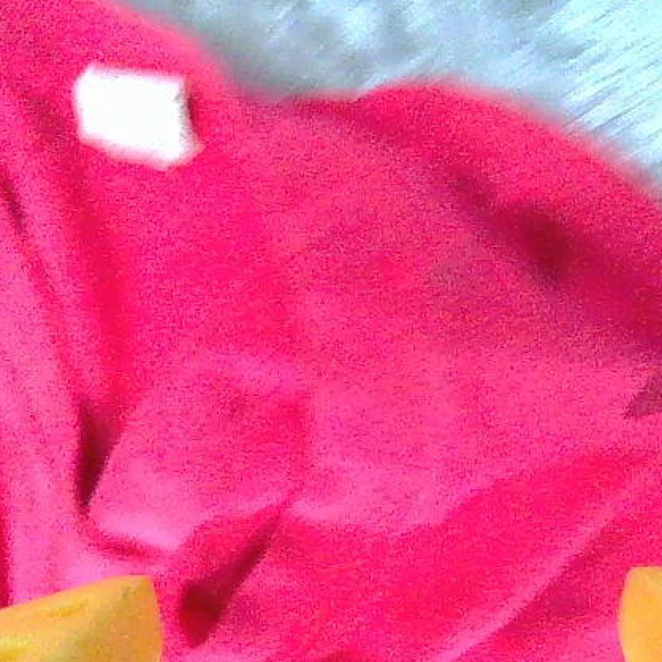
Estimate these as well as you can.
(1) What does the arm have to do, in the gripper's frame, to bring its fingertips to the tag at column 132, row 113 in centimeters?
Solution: Go 6.2 centimeters to the left, 6.4 centimeters up and 9.4 centimeters forward.
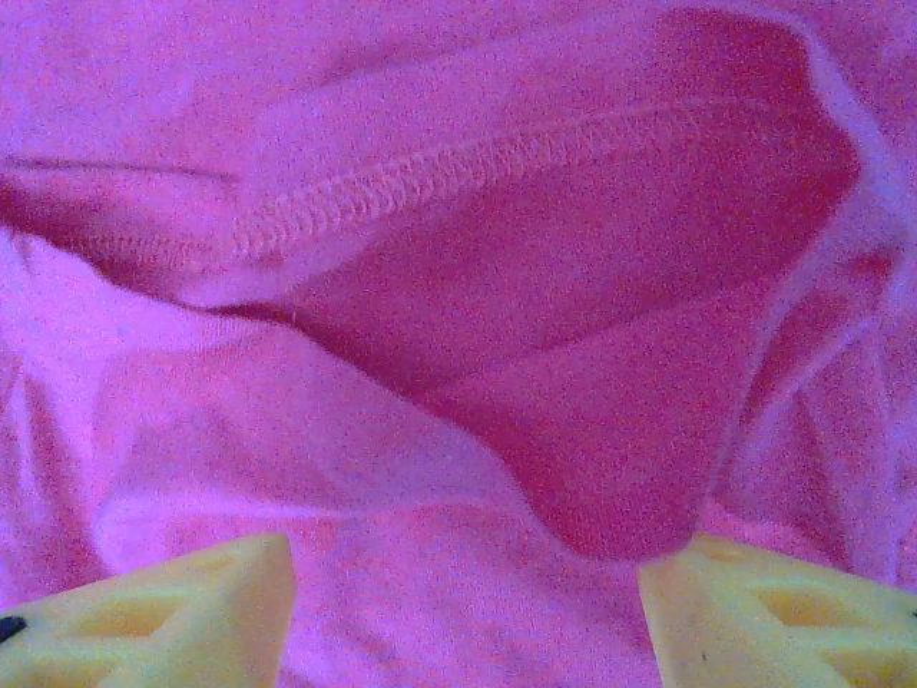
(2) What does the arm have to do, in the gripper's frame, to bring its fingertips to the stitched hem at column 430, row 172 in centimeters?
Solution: Go 0.6 centimeters to the left, 5.7 centimeters up and 3.7 centimeters forward.
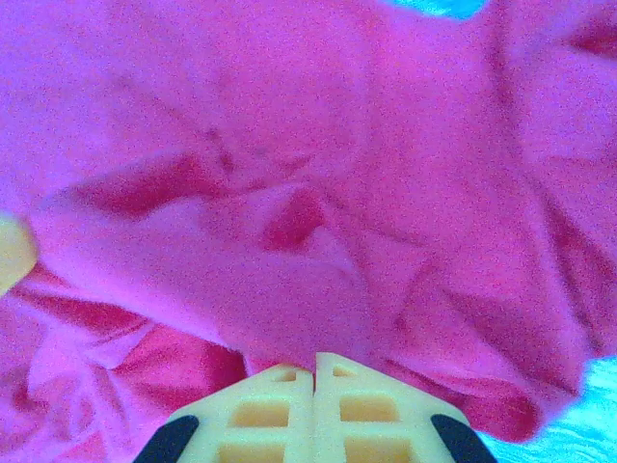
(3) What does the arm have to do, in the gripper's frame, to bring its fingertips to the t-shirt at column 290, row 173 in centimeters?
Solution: Go 1.3 centimeters to the left, 0.4 centimeters up and 16.2 centimeters forward.
